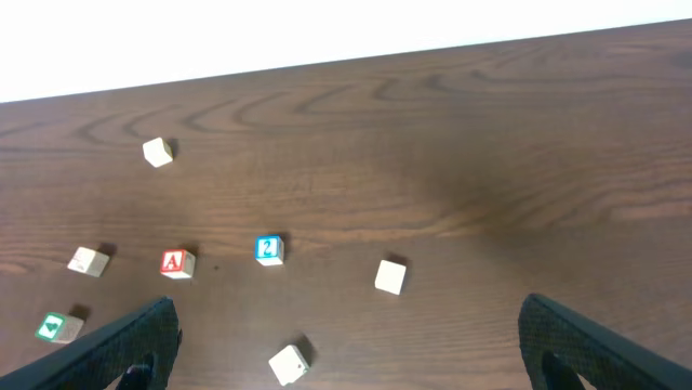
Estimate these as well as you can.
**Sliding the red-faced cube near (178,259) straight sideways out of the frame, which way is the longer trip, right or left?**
right

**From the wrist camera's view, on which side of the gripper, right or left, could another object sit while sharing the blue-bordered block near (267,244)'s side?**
left

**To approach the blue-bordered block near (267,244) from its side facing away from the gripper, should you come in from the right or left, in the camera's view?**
left

